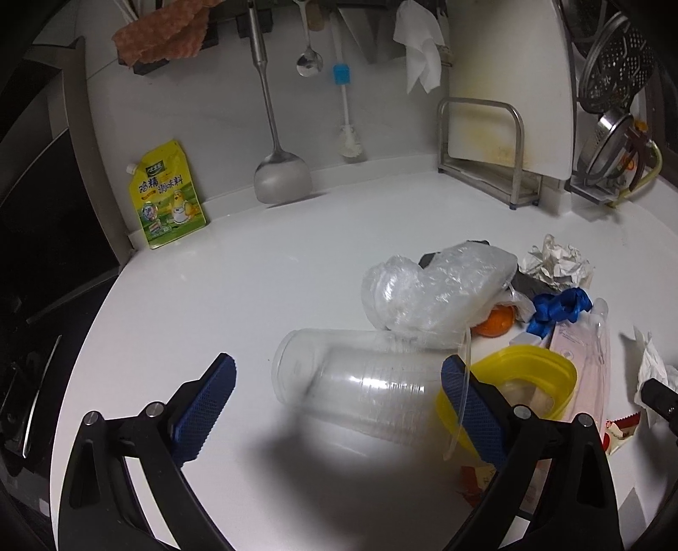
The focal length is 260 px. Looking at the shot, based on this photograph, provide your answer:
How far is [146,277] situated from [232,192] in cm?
21.6

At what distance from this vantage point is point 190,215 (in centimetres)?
40.4

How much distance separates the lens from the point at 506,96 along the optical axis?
0.264 m

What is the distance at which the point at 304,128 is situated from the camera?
1.320ft

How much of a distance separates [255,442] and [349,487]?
2.55 inches

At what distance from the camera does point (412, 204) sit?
0.379m

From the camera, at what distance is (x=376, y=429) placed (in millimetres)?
138

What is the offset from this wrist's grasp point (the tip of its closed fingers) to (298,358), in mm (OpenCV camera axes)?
(-30, 21, 56)

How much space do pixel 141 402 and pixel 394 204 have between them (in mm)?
410

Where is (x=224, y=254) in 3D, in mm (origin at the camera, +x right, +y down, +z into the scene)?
(-157, -40, 331)

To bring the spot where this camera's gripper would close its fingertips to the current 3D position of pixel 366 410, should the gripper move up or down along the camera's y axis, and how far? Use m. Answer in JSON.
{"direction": "down", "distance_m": 0.044}

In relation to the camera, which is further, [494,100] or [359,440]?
[494,100]

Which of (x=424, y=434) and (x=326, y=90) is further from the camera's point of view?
(x=326, y=90)

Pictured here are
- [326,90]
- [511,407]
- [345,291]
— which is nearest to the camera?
[511,407]

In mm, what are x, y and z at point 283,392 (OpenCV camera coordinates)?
(-39, 75, 165)

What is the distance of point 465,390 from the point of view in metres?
0.086

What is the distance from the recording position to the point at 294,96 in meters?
0.359

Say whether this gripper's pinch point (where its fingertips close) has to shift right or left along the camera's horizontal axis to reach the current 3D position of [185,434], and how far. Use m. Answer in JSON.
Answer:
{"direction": "left", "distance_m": 0.048}

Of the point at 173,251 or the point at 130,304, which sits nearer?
the point at 130,304

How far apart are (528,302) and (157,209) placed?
0.532 m

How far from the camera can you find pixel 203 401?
0.077m

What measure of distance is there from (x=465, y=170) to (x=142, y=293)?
591 millimetres

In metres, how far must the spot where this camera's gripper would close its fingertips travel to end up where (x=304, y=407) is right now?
0.057

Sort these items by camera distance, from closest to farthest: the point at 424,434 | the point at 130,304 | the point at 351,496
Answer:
1. the point at 351,496
2. the point at 424,434
3. the point at 130,304

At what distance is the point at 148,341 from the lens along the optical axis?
0.215 metres

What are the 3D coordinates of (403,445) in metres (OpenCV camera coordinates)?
(0.037, 0.094, 0.127)

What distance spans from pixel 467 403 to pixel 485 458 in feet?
0.079
